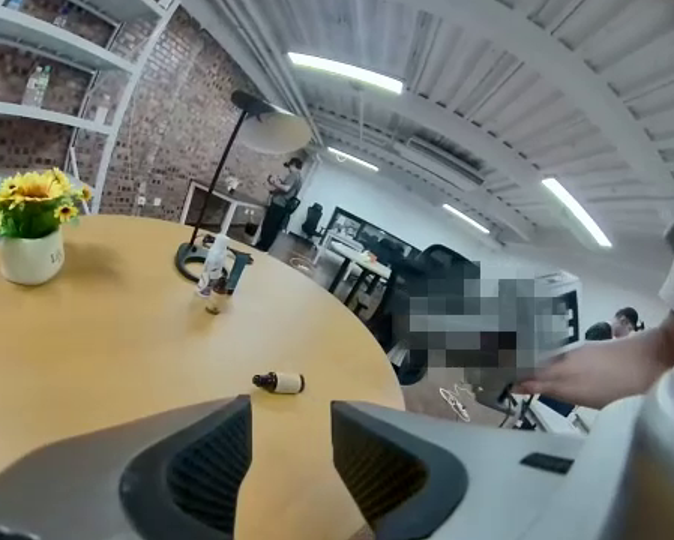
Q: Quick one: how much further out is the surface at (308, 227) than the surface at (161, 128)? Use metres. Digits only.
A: 3.68
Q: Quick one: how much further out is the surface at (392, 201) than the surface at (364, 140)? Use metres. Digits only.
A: 0.87
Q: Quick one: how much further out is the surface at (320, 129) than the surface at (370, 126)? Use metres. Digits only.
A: 0.80
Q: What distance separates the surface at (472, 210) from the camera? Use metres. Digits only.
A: 5.04
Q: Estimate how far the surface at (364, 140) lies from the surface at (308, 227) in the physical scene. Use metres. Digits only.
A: 2.29
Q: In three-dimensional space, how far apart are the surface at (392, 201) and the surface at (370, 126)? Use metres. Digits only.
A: 1.76
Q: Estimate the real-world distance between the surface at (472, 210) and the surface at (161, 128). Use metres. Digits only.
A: 5.94
